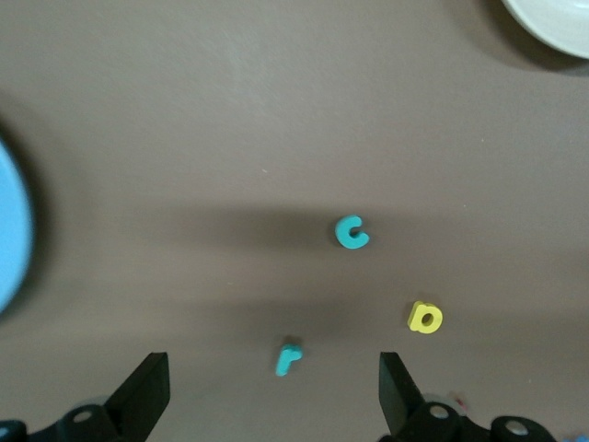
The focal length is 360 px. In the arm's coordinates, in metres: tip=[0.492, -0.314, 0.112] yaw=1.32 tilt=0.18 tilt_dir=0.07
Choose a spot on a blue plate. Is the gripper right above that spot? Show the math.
Blue plate: at (15, 202)
Going straight down, the gripper lands at: (275, 266)
Offset right in the picture ≈ -0.174 m
Offset up in the picture ≈ 0.060 m
Picture right, in the arm's axes = (cos(yaw), sin(yaw)) = (cos(1.32), sin(1.32)) = (0.248, 0.969)
Picture up, in the arm's axes = (-sin(yaw), cos(yaw)) = (-0.969, 0.248)
Move = offset right × picture right + offset up × picture up = -0.174 × (0.248, 0.969) + 0.060 × (-0.969, 0.248) = (-0.101, -0.154) m
Goal = tip + move = (0.492, -0.314) + (-0.101, -0.154) = (0.391, -0.468) m
Length of the move = √((-0.101)² + (-0.154)²) = 0.184 m
Lined up (within 0.02 m)? 0.184 ≥ 0.02, so no
